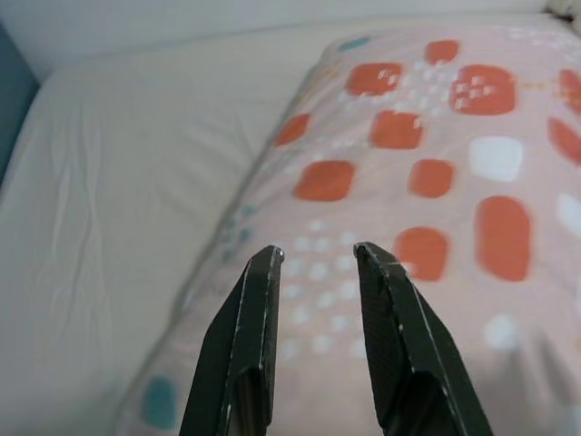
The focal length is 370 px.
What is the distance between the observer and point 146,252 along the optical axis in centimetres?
50.7

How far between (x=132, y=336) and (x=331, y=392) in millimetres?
277

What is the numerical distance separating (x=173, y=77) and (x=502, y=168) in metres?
0.670

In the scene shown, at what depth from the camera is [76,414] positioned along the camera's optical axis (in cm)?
38.6

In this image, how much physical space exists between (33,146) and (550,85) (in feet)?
2.534

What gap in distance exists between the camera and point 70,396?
39.9cm

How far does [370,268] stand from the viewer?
0.319ft

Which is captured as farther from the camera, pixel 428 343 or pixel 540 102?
pixel 540 102

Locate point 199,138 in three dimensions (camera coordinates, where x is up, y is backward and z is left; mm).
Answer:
(138, -637, 162)

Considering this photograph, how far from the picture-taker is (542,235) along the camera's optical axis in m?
0.303

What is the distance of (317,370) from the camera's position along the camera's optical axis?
271 millimetres

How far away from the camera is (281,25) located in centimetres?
84.6

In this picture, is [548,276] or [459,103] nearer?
[548,276]

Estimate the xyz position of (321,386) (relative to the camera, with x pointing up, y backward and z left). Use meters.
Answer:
(-0.121, -0.267, -0.020)

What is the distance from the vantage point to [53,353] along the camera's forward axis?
0.429m

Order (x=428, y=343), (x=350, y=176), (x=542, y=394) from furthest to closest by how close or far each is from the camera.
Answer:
(x=350, y=176) > (x=542, y=394) > (x=428, y=343)

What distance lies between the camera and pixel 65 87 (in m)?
0.770

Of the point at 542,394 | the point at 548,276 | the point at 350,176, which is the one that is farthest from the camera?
the point at 350,176

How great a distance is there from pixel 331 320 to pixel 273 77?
1.954 ft

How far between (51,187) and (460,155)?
0.591 m

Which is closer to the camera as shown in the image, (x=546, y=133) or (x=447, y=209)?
(x=447, y=209)

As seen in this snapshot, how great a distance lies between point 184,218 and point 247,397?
1.617 feet

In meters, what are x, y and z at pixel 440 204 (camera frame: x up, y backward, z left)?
(0.012, -0.319, -0.127)
